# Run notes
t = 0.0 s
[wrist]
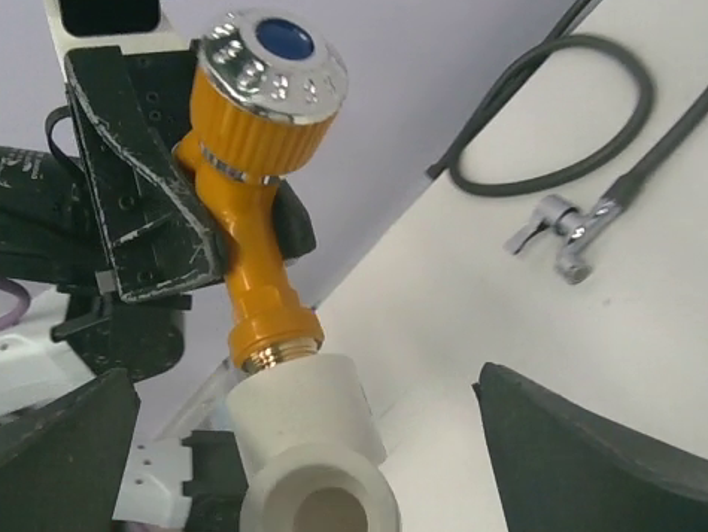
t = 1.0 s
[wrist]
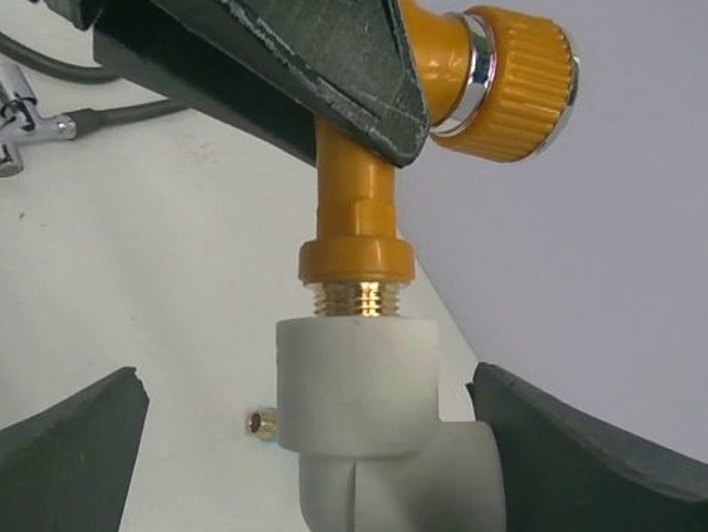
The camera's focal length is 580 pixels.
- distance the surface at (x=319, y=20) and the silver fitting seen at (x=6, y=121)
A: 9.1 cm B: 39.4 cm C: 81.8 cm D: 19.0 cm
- B
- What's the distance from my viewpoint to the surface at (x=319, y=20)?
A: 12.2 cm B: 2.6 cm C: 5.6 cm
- A
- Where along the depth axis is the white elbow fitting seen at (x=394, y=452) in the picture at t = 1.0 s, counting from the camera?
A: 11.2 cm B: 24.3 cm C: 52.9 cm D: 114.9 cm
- A
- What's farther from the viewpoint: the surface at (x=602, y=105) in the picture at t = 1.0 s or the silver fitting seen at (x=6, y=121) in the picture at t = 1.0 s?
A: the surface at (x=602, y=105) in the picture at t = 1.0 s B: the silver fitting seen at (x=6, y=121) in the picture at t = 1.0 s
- A
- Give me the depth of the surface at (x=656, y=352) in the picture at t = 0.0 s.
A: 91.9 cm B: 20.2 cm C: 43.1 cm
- C
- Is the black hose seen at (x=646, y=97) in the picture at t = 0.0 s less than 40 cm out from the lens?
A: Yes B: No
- B
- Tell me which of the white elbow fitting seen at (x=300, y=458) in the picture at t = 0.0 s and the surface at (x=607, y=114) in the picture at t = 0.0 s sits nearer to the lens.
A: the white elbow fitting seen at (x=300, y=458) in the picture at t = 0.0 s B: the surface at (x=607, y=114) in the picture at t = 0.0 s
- A
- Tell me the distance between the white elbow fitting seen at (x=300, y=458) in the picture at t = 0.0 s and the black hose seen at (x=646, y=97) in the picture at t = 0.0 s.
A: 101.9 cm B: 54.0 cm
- B
